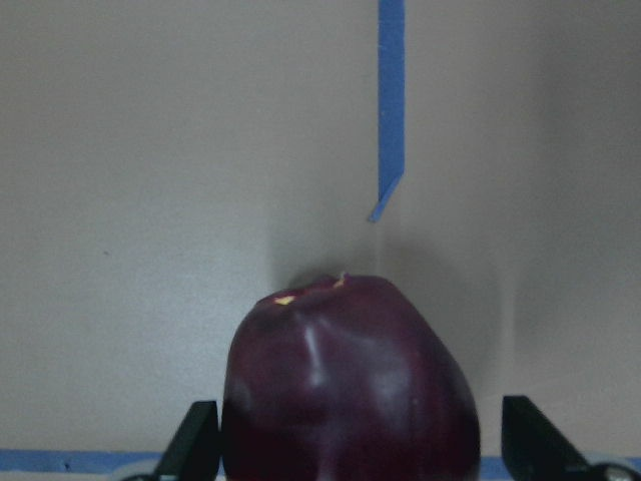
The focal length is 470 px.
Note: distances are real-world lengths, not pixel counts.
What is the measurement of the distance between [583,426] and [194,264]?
0.540 feet

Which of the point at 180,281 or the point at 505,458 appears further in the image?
the point at 180,281

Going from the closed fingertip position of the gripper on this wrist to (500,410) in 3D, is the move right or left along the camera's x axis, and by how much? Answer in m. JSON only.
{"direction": "right", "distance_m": 0.058}

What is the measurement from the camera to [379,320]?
0.14 metres

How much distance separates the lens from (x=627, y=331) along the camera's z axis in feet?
0.58

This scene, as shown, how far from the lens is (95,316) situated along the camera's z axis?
190mm

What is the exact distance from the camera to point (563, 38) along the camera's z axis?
0.555 ft

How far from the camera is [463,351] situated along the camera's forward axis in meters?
0.18

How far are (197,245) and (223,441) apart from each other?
74 millimetres

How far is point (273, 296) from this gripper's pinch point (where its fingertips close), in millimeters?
48

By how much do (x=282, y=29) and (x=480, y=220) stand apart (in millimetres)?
104

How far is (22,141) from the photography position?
186 millimetres

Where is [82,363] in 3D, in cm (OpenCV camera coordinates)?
(-9.9, 5.1, 19.2)

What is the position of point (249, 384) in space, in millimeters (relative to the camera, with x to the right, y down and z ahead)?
(-23, 45, 145)

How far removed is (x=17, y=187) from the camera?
7.40 inches

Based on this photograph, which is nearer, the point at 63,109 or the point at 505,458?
the point at 505,458

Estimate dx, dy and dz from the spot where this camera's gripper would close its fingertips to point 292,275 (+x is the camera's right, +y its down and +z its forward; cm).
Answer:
(-2.3, -4.4, 2.3)

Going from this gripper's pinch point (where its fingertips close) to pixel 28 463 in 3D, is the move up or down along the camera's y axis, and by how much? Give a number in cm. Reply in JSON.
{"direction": "down", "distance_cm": 3.8}

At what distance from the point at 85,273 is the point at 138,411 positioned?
0.199 feet

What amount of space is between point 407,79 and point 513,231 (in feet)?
0.23

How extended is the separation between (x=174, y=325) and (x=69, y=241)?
0.05 m

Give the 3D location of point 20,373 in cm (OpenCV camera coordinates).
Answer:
(-12.7, 5.6, 19.4)

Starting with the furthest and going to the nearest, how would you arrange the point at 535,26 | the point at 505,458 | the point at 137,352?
1. the point at 137,352
2. the point at 535,26
3. the point at 505,458

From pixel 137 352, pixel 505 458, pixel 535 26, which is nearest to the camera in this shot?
pixel 505 458

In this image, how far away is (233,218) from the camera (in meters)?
0.18

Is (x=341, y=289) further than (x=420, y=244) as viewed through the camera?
No

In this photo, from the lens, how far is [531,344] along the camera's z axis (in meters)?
0.18
